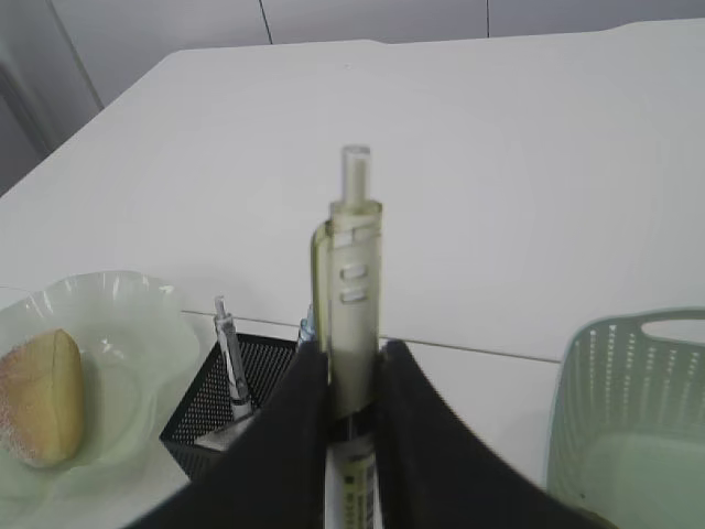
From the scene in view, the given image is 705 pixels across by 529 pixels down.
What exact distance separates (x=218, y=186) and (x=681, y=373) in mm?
531

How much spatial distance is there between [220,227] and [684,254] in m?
0.453

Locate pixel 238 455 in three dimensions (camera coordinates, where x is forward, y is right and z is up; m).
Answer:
(0.075, -0.016, -0.029)

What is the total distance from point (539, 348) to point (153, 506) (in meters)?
0.295

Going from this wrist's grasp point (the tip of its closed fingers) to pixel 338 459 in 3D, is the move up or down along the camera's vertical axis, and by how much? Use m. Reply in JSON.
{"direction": "down", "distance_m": 0.020}

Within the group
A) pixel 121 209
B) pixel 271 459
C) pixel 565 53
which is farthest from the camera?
pixel 565 53

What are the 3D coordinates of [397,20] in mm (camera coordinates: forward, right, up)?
(972, 76, 399)

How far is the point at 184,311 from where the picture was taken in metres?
0.519

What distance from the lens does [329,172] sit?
2.143 ft

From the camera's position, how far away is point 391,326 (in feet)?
1.488

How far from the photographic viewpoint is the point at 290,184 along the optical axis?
64.9 cm

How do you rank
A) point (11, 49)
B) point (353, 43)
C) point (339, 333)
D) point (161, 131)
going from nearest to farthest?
point (339, 333)
point (161, 131)
point (353, 43)
point (11, 49)

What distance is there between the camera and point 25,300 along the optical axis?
1.592 feet

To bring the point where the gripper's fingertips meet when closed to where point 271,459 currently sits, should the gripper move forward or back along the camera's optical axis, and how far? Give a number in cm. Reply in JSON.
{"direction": "back", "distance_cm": 4.7}

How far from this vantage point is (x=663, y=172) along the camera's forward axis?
0.529 metres

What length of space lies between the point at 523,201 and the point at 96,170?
23.24 inches

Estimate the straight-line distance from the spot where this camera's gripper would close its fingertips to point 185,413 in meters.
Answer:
0.216

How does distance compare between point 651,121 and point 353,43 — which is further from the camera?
point 353,43

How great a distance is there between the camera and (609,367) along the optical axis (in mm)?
321

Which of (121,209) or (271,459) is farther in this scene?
(121,209)

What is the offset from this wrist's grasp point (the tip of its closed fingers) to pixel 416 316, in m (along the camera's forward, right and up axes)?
(0.335, 0.054, -0.037)

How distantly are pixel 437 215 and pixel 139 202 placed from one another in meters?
0.383

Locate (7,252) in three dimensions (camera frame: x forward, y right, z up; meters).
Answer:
(0.660, -0.420, -0.012)

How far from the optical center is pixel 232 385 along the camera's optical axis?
13.12 inches

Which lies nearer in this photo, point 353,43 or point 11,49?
point 353,43

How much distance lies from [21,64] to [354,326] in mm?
1509

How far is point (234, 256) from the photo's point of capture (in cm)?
56.7
